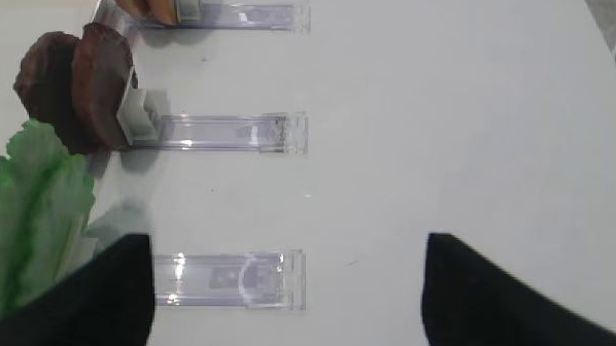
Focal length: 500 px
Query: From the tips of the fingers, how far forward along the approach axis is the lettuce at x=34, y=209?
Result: 11.3 centimetres
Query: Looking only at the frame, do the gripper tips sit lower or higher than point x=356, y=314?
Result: higher
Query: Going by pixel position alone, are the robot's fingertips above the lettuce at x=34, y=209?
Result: no
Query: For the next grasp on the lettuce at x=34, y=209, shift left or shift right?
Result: left
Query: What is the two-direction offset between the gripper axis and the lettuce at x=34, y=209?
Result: left 12.0 centimetres / down 4.2 centimetres
